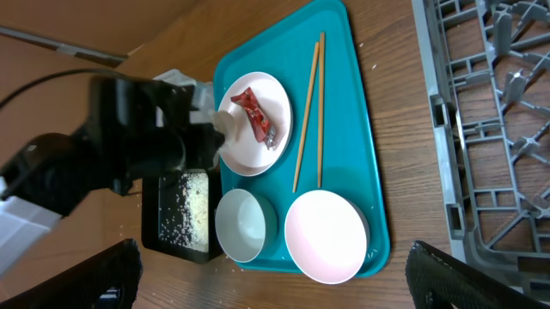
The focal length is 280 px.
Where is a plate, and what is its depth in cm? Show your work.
Position in the image: (249, 159)
Edge pixels: (253, 72), (257, 174)
Size in the image = √((257 - 253)² + (174 - 72)²) = 102 px
Real size ≈ 18.1 cm
Distance from the camera = focal length × real size / size in the image = 280 × 18.1 / 102 = 49.7 cm
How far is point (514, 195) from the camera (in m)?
0.275
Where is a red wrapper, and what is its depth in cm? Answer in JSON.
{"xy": [262, 128], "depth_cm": 45.9}
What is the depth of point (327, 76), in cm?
42.3
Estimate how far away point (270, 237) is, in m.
0.443
